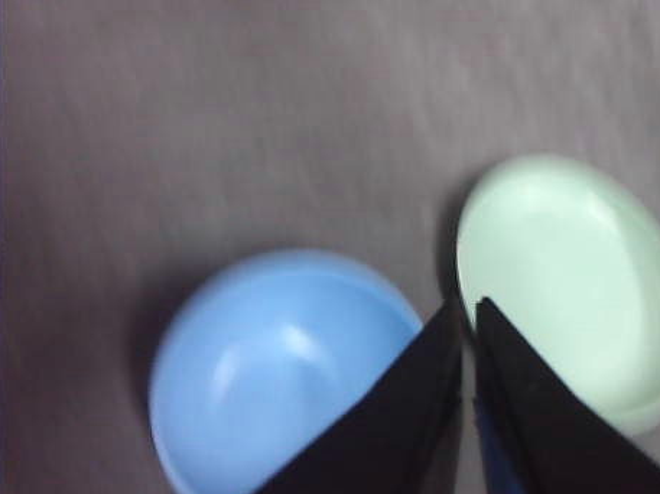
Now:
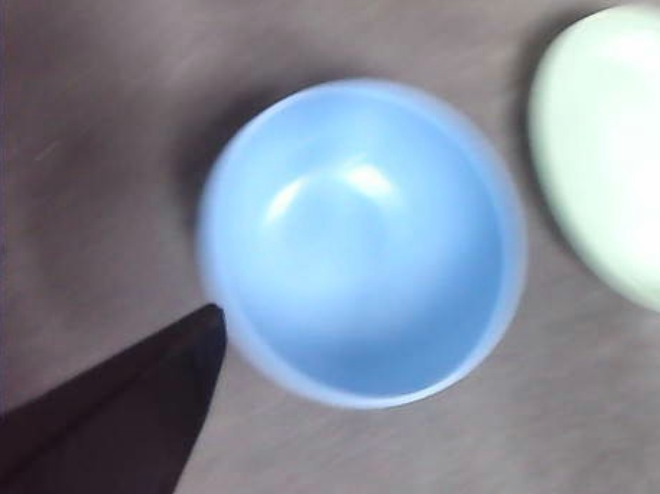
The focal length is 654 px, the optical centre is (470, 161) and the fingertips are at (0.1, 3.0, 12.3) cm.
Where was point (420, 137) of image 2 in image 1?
[347, 300]
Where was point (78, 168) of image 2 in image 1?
[45, 360]
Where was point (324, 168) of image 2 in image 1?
[260, 341]
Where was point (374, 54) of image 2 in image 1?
[307, 228]
